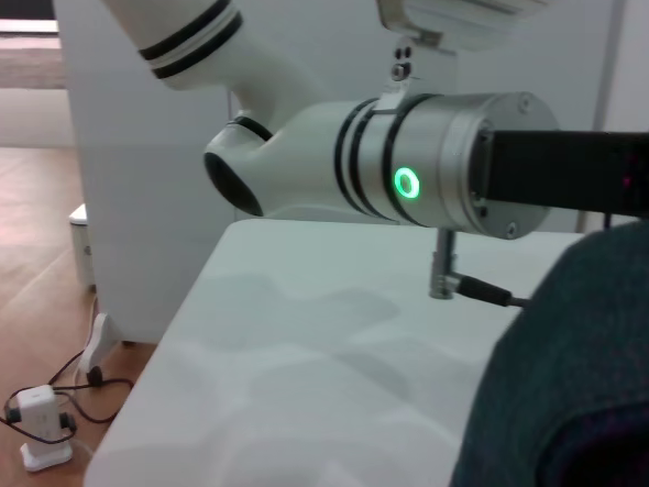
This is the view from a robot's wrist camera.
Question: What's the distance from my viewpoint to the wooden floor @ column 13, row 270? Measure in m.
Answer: 2.11 m.

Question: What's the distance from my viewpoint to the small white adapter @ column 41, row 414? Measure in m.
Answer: 1.37 m.

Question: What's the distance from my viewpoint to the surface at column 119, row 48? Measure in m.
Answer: 1.36 m.

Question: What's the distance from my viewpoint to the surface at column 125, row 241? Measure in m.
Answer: 1.53 m.

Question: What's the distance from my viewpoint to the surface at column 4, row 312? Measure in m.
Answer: 1.89 m.

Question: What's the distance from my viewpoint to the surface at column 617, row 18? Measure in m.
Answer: 1.17 m.

